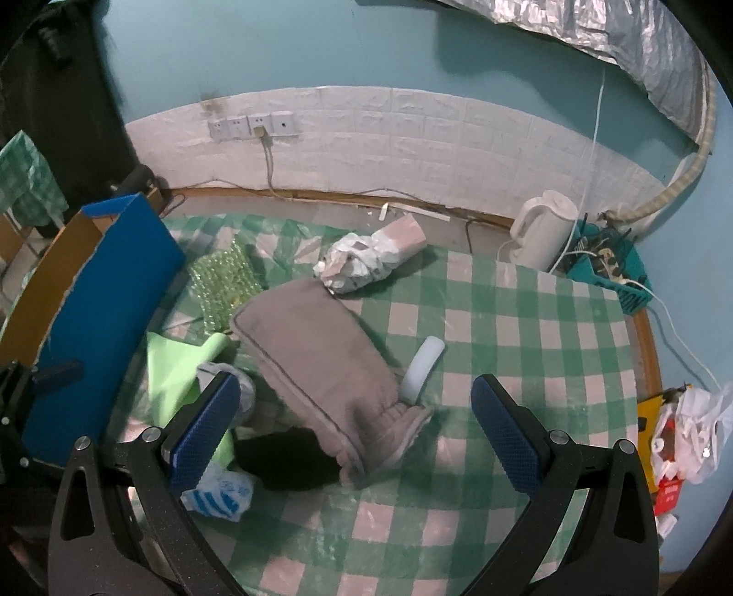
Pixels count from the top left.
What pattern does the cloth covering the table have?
Green and white checks
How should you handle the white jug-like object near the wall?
Grip its handle, keep it upright
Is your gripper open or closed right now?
Open
what depth is the spot at pixel (289, 461) at
I need it in mm.
In this image, the depth of the spot at pixel (289, 461) is roughly 180 mm.
